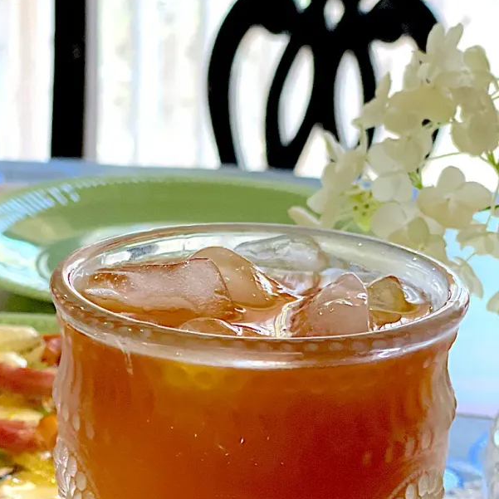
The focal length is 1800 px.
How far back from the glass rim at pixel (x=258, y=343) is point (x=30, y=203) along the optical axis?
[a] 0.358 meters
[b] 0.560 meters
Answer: [a] 0.358 meters
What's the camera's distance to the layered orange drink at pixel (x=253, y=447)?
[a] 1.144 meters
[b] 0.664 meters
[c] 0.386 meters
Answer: [c] 0.386 meters
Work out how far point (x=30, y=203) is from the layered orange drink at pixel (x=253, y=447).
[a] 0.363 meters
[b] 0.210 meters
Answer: [a] 0.363 meters
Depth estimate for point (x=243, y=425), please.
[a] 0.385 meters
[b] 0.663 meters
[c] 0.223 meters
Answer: [a] 0.385 meters
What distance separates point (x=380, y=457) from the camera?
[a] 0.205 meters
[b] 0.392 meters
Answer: [b] 0.392 meters
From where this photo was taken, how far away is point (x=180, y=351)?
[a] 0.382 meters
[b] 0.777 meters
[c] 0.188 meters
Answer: [a] 0.382 meters
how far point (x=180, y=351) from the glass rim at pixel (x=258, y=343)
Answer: 0.017 meters
